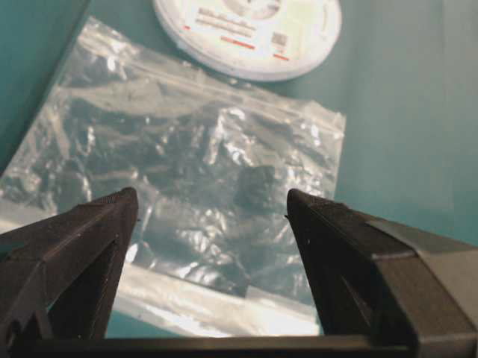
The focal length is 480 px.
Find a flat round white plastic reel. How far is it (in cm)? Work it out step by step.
Location: (250, 30)
Edge pixels: (172, 41), (336, 41)
Size in the image = 336 − 172 = 164 px
Physical size ≈ 15.2 cm
Distance = focal length × physical size ÷ size in the image = 480 × 15.2 ÷ 164 = 44.5 cm
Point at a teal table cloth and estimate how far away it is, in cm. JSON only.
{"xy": [403, 98], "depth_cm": 43.9}
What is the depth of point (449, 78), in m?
0.467
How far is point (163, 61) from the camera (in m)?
0.395
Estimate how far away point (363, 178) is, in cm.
38.3
